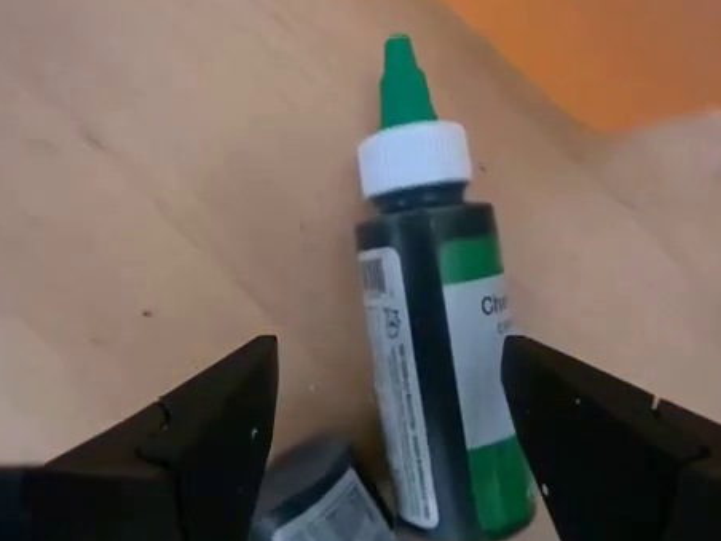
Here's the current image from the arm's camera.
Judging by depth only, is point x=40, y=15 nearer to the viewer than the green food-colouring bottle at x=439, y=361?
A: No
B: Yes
A: No

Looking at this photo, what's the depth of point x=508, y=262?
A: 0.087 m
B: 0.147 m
B: 0.147 m

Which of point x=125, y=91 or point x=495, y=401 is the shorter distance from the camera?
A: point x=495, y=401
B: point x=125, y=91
A: point x=495, y=401

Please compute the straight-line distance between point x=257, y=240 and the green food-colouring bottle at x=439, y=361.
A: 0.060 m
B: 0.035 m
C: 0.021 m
A: 0.060 m

